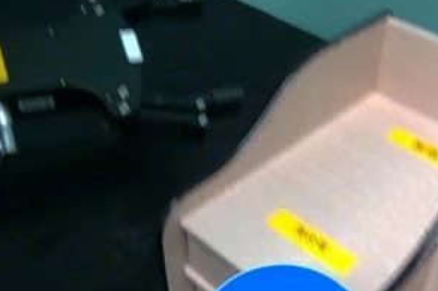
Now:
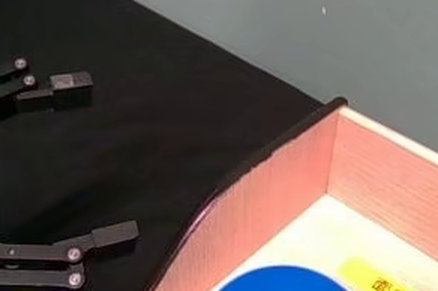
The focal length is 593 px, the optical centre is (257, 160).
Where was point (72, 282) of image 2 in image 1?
[201, 122]
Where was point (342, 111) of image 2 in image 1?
[389, 21]
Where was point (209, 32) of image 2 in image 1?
[261, 3]
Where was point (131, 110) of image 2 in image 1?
[201, 60]
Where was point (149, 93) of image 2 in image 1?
[214, 48]
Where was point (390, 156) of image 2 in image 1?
[425, 51]
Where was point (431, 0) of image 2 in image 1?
out of view
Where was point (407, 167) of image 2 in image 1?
out of view
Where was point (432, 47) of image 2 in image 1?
out of view
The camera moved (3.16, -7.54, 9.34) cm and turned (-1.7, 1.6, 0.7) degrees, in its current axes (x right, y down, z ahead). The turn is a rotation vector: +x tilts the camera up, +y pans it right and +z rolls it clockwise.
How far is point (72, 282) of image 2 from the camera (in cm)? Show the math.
In image 1: (201, 122)
Lens distortion: small
Without the rotation = (201, 122) rotated by (1.7, -1.6, -0.7) degrees = (184, 105)
Parallax in y = 105 - 282 = -177 px
Pixels from centre = 105 - 160 = -55 px
Depth = (focal length × move down - pixels from centre × move ahead) / parallax = (593 × (-7.54) - (-55) × 9.34) / (-177) = (-4471.22 - (-513.7)) / (-177) = -3957.52 / (-177) = 22.4 cm
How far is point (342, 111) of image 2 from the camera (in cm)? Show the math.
In image 1: (389, 21)
Lens distortion: small
Without the rotation = (389, 21) rotated by (1.7, -1.6, -0.7) degrees = (371, 2)
Parallax in y = 2 - 111 = -109 px
Pixels from centre = 2 - 160 = -158 px
Depth = (focal length × move down - pixels from centre × move ahead) / parallax = (593 × (-7.54) - (-158) × 9.34) / (-109) = (-4471.22 - (-1475.72)) / (-109) = -2995.5 / (-109) = 27.5 cm
